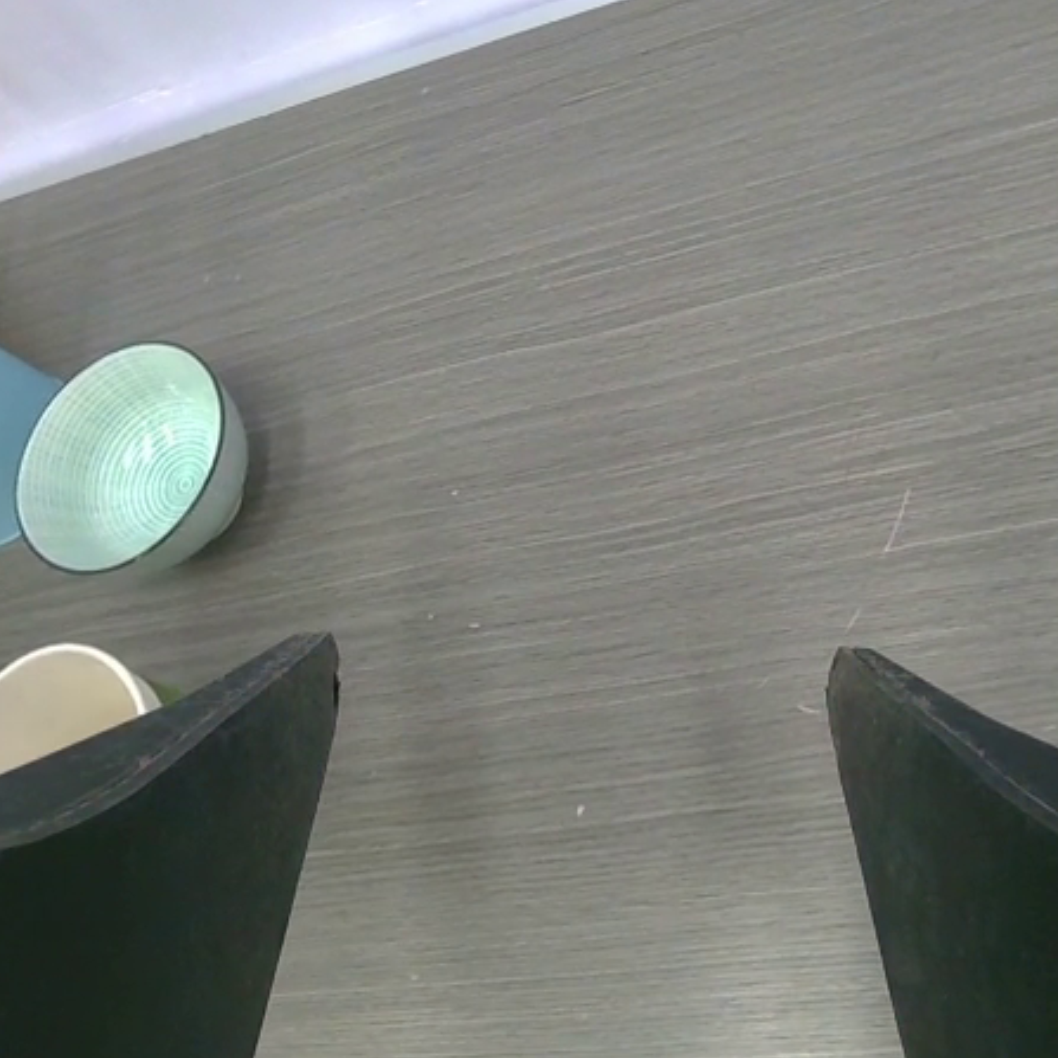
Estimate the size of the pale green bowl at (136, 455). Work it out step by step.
Real size ≈ 10.1 cm
Opposite edges: (132, 346), (132, 562)
Apparent size = 562 - 346 = 216 px
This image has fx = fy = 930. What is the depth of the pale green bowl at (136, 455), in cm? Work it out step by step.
Depth = focal length × real size / apparent size = 930 × 10.1 / 216 = 43.5 cm
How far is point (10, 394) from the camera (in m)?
0.46
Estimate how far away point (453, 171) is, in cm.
48.3
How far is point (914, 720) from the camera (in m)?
0.11
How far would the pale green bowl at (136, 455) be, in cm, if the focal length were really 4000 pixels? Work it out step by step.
Depth = focal length × real size / apparent size = 4000 × 10.1 / 216 = 187.0 cm
